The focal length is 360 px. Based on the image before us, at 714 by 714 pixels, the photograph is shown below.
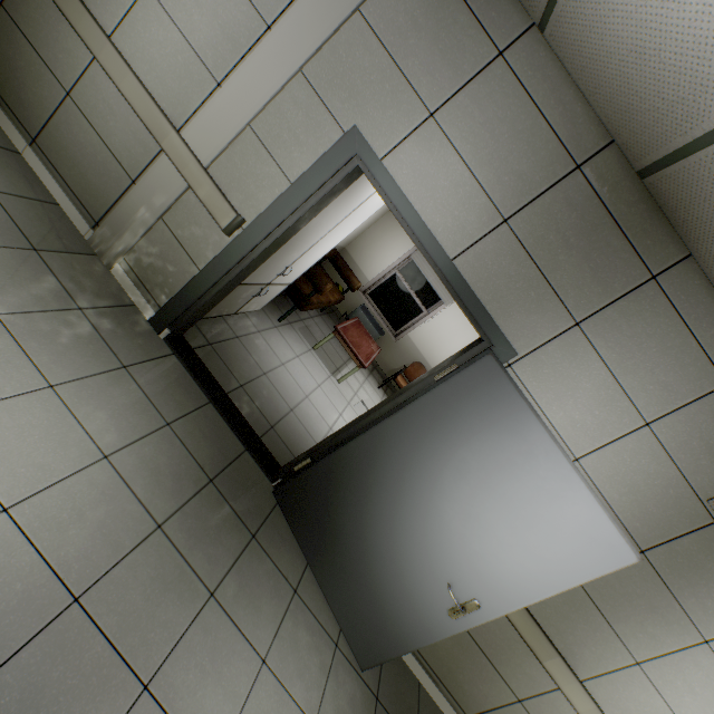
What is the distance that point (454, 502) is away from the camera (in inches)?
94.8

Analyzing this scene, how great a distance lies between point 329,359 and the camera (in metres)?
5.84

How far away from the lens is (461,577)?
238 cm

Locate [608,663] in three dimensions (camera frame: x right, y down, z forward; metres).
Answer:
(1.92, 2.34, 2.73)

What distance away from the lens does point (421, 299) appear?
24.7 feet

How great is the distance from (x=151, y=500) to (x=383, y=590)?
66.7 inches

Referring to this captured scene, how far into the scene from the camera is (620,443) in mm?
2406

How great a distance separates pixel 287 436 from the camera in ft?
11.8

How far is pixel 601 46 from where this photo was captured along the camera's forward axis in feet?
5.67

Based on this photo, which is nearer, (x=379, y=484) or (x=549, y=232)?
(x=549, y=232)

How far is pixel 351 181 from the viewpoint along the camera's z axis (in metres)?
2.58

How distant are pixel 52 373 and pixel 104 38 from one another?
2.40 m

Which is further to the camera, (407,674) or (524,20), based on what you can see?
(407,674)

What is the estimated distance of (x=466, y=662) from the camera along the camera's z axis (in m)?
2.98

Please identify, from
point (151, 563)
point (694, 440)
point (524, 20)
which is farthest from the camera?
point (694, 440)

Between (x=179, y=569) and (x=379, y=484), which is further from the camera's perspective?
(x=379, y=484)

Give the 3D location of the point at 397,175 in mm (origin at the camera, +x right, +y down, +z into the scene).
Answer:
(270, -1202, 2367)

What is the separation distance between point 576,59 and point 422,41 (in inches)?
35.0

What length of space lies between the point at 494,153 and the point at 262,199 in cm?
159

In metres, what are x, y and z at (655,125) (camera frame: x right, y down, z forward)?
(1.46, -1.13, 1.75)

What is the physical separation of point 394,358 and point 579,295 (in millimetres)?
5476

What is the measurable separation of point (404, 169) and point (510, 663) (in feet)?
12.7

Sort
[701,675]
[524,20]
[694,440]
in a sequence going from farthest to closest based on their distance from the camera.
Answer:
[701,675] > [694,440] > [524,20]
